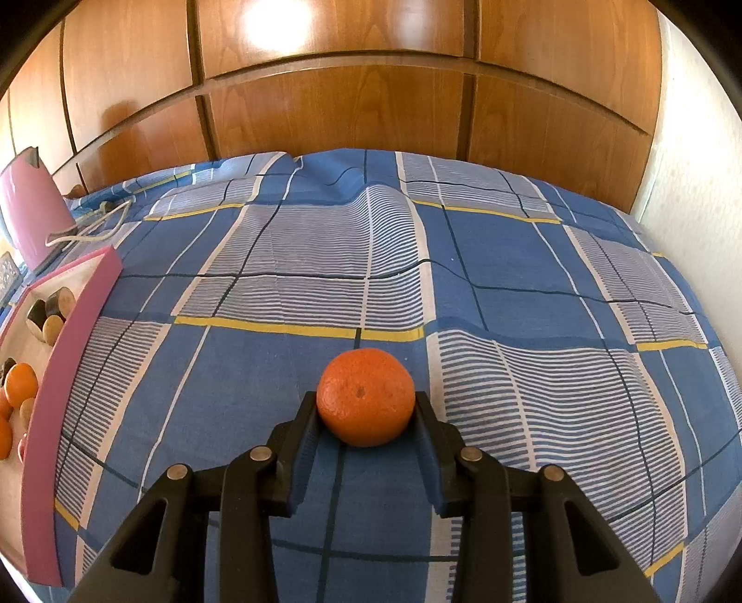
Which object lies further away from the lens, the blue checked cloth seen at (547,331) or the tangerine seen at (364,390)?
Probably the blue checked cloth.
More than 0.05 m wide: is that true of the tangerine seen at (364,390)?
No
